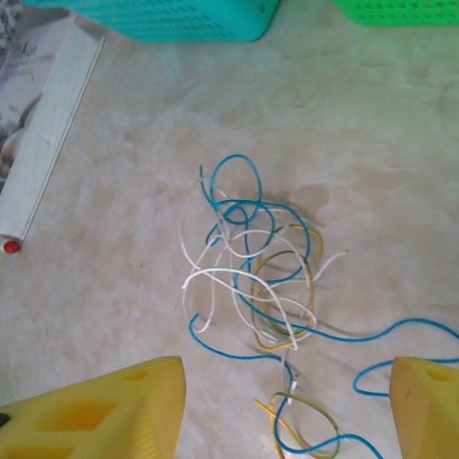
Operator: Report the distance the teal basket at pixel [142, 19] lies ahead of the fingertips along the gripper's heading.
Robot: ~304 mm
Operator: Lateral offset, tool tip to the teal basket at pixel [142, 19]?
Robot: Left: 124 mm
Operator: At what distance from the camera does the green basket at pixel [418, 13] appear?
Robot: ~217 mm
Operator: Horizontal alignment with the green basket at pixel [418, 13] requires moving which way, left or right?
Robot: Right
